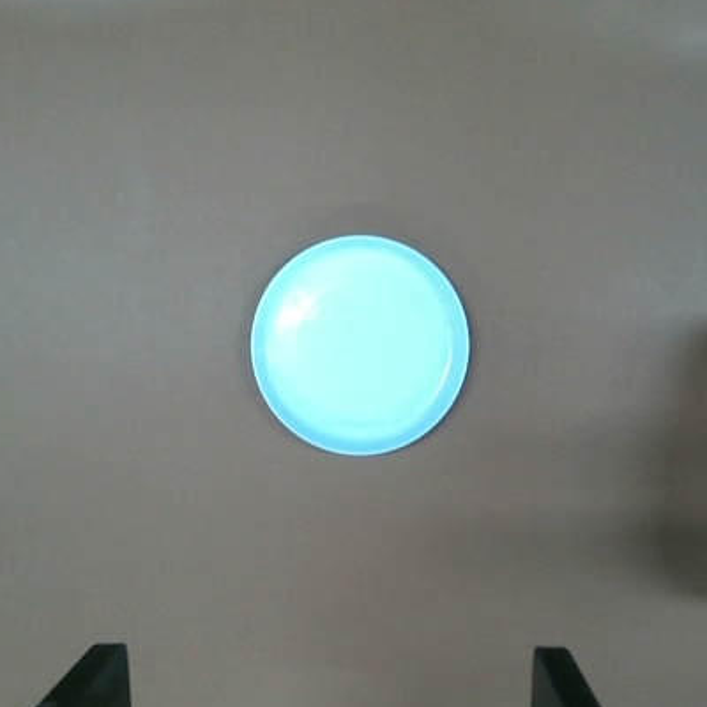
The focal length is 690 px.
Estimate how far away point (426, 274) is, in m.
0.584
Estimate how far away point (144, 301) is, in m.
0.601
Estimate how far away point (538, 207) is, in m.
0.590
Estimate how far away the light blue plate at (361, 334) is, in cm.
58.6
